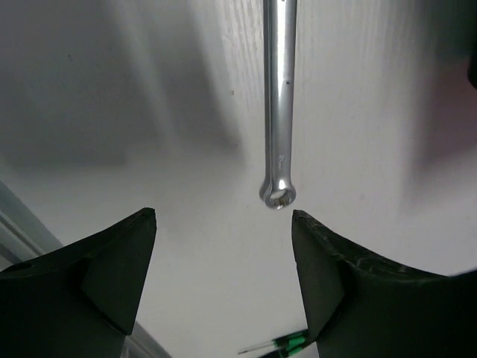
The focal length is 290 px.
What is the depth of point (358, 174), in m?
0.22
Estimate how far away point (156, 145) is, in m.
0.17
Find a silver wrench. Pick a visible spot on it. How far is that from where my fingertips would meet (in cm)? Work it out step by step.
Where the fingertips would meet: at (222, 214), depth ≈ 14.9 cm
Silver wrench: at (279, 194), depth ≈ 21.6 cm
Forward = object depth - fingertip depth = 21.6 - 14.9 = 6.7 cm
Right of the fingertips ≈ 3.9 cm
Down from the fingertips ≈ -0.8 cm
Distance = sqrt(forward^2 + right^2 + down^2) = sqrt(6.7^2 + 3.9^2 + (-0.8)^2) = 7.8 cm
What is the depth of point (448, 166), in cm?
24.0
